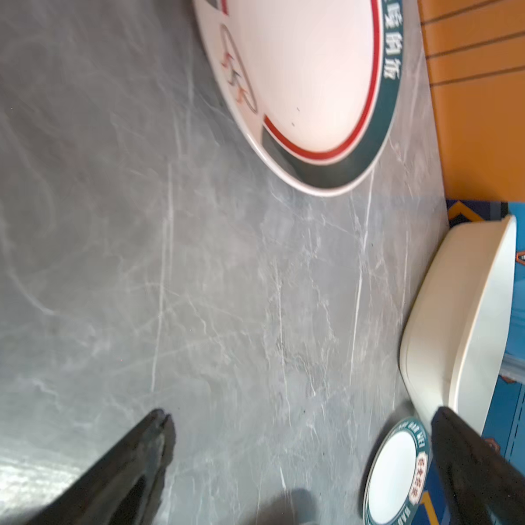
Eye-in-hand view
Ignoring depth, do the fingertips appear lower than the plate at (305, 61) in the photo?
yes
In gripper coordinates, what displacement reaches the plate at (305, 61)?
0.2 inches right; 4.3 inches up; 7.1 inches forward
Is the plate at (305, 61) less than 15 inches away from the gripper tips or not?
yes
